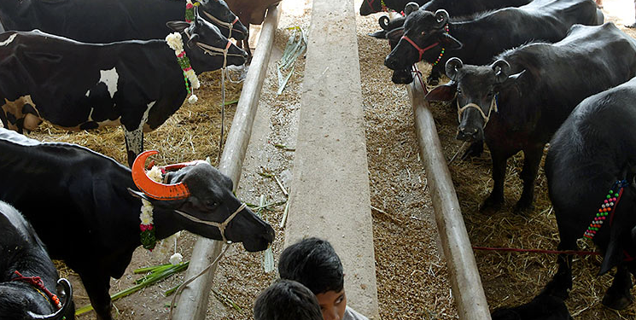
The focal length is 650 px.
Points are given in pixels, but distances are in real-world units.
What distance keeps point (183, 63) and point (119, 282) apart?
2.07 meters

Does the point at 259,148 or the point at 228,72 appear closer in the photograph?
the point at 259,148

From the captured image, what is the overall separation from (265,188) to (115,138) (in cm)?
208

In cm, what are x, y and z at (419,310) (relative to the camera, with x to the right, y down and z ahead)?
(68, 101, 446)

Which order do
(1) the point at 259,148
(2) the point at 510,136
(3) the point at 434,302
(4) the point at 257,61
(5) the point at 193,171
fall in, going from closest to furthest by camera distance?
(5) the point at 193,171, (3) the point at 434,302, (2) the point at 510,136, (1) the point at 259,148, (4) the point at 257,61

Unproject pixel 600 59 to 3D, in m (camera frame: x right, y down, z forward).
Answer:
(2.68, -0.96, 6.28)

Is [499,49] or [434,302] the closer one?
[434,302]

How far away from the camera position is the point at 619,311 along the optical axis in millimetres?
4836

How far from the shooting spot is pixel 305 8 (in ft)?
38.7

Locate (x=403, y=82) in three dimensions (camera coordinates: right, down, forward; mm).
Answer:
(939, -861, 7224)

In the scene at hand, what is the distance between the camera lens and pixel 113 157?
6617 millimetres

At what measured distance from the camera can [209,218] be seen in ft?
12.4

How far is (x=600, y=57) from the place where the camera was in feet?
20.7

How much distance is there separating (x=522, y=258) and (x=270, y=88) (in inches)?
159

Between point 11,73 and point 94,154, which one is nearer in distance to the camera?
point 94,154

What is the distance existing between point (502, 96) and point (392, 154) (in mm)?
1451

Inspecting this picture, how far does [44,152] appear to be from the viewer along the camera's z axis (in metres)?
4.12

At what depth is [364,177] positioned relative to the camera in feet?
16.1

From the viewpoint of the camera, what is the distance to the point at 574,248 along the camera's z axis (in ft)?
15.5

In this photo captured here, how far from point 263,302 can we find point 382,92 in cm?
642

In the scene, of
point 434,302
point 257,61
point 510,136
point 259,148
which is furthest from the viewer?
point 257,61

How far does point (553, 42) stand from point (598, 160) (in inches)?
119

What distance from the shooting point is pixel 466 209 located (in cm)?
603
